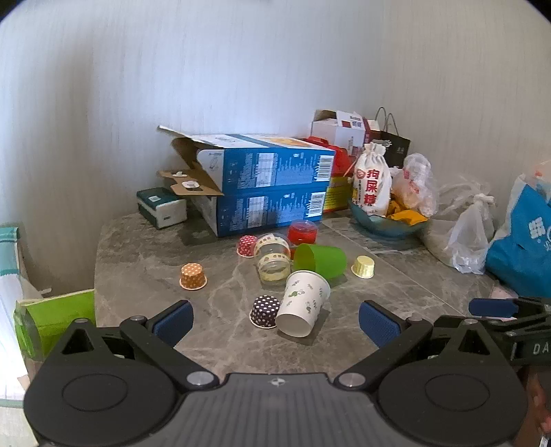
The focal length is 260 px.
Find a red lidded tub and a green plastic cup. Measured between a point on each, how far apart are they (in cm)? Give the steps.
Red lidded tub: pixel (302, 232), depth ≈ 51.7 cm
Green plastic cup: pixel (320, 260), depth ≈ 44.9 cm
Difference in the image plane ≈ 5.7 cm
Depth difference = 51.7 − 44.9 = 6.8 cm
Distance = √(difference in the image plane² + depth difference²) = √(5.7² + 6.8²) = 8.9 cm
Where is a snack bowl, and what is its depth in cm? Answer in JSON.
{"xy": [385, 224], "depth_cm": 63.3}
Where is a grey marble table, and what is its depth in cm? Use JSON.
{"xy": [144, 261], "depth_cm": 48.9}
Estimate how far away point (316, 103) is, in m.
0.86
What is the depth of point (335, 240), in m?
0.65
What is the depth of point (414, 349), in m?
0.07
